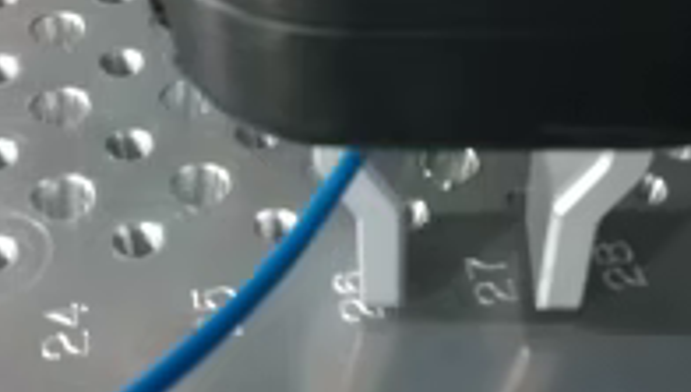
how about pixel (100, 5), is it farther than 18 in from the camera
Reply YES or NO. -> NO.
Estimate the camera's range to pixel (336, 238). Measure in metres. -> 0.159 m or so.
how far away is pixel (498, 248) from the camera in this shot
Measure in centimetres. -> Pixel (498, 248) sits about 15.9 cm away.
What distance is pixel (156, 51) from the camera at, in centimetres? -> 18.5 cm or so.
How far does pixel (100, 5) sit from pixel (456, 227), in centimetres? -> 7.8 cm
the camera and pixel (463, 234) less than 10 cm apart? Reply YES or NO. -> NO.
